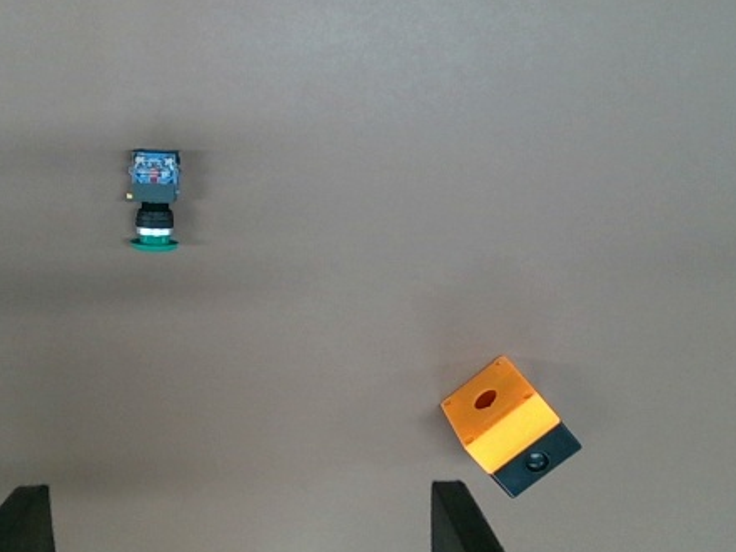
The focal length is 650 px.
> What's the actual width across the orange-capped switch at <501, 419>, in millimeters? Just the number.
93
